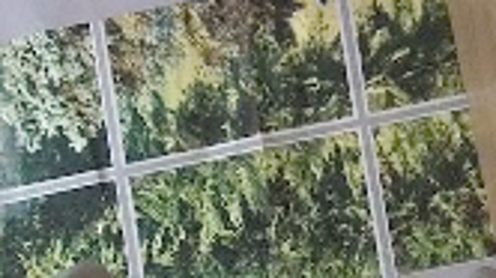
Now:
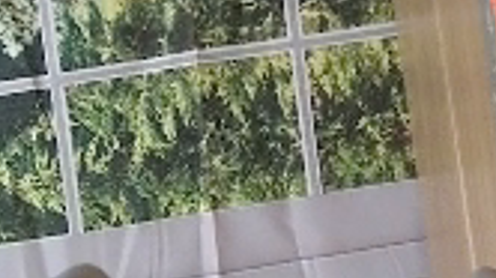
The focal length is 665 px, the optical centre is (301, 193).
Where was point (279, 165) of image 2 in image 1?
[350, 249]
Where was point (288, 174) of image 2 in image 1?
[360, 258]
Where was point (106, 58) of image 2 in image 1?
[169, 147]
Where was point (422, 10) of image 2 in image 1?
[493, 80]
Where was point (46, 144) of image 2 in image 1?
[112, 238]
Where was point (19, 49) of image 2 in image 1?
[84, 143]
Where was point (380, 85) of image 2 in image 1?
[453, 160]
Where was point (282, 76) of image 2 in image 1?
[349, 155]
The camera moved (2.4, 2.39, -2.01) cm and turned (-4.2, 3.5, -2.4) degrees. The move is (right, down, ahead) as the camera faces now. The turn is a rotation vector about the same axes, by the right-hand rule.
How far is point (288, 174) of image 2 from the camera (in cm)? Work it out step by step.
Match in image 1: (360, 258)
Lens distortion: small, but non-square pixels can throw off triangulation
Depth by eye ≈ 55.0 cm
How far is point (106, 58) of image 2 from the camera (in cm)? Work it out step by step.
Match in image 1: (169, 147)
Lens distortion: small, but non-square pixels can throw off triangulation
Depth by eye ≈ 54.3 cm
